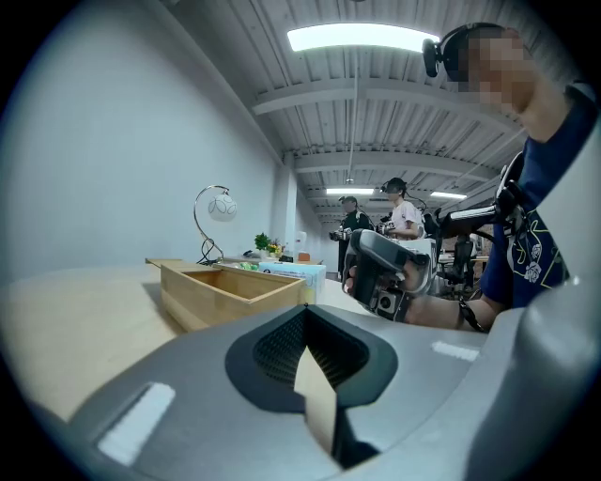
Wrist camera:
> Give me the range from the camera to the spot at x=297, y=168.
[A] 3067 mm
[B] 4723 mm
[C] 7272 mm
A
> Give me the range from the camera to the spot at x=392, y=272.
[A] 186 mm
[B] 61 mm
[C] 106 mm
A
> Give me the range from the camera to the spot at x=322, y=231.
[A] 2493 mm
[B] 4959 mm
B
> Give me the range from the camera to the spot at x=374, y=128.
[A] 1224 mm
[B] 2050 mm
B
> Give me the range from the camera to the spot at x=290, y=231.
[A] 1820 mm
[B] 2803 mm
B
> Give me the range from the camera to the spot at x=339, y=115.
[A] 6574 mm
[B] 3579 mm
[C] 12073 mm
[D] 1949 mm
D
